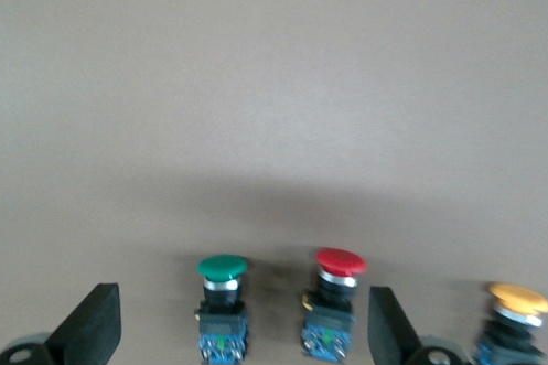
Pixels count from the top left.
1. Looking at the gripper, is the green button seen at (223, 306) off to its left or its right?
Left.
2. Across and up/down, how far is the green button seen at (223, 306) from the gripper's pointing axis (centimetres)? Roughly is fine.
Left 3 cm, then down 9 cm.
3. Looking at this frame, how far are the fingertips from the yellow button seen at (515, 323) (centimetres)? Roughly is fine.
Approximately 25 cm.
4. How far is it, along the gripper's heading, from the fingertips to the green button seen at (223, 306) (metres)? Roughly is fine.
Approximately 0.16 m.
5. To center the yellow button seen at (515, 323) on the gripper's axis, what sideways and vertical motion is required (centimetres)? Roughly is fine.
Right 19 cm, then down 9 cm.
